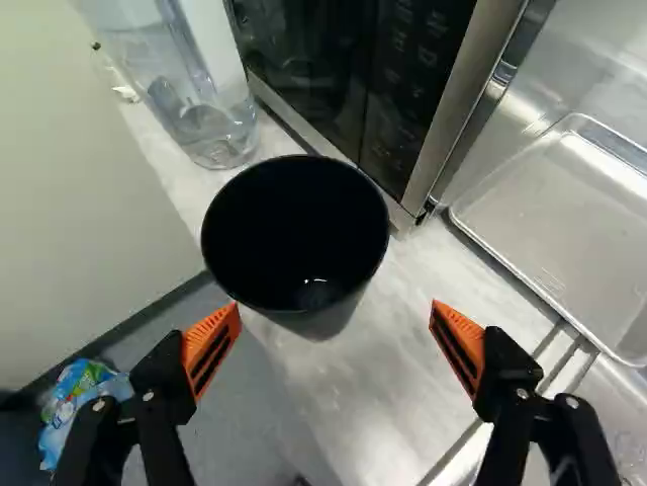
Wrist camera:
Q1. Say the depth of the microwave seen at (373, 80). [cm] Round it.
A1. ~18 cm

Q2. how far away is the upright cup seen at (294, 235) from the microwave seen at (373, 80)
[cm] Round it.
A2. ~13 cm

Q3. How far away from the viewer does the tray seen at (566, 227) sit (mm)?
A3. ~300 mm

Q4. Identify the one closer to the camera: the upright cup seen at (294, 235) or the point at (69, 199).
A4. the upright cup seen at (294, 235)

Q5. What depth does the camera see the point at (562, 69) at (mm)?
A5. ~176 mm

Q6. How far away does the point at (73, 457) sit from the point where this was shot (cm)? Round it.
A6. ~8 cm

